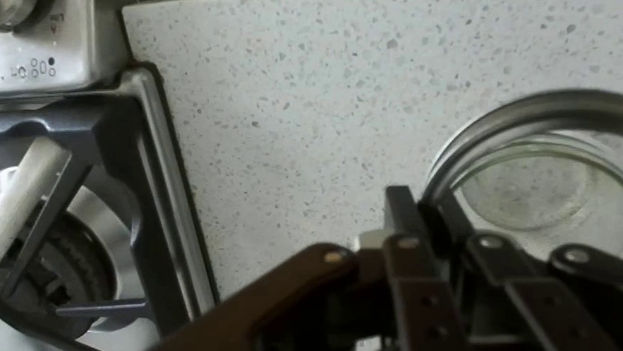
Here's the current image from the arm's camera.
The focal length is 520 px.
Ranking the point at column 13, row 122 and the mason jar lid seen at column 583, row 109 by depth, the farther comes out as the point at column 13, row 122.
The Euclidean distance from the mason jar lid seen at column 583, row 109 to the point at column 561, row 298 measures 3.2 inches.
With the point at column 463, row 143 set to zero depth, the point at column 573, row 28 sits at 2.3 inches.
Seen from the camera, the point at column 532, row 191 lies at a depth of 10.1 inches.
The camera's distance to the point at column 416, row 20 comes out to 9.5 inches.
From the lens, the point at column 561, row 298 is about 3.8 inches away.
